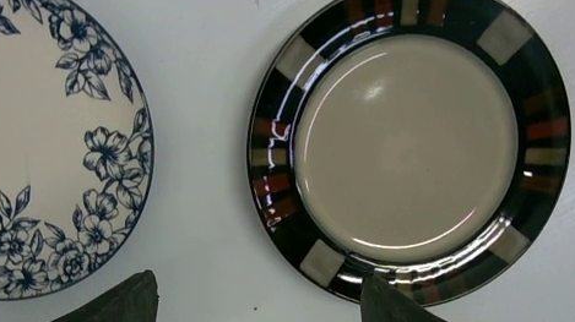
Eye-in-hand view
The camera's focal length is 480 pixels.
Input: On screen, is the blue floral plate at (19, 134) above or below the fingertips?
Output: above
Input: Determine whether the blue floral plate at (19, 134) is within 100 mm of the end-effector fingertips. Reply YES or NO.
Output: NO
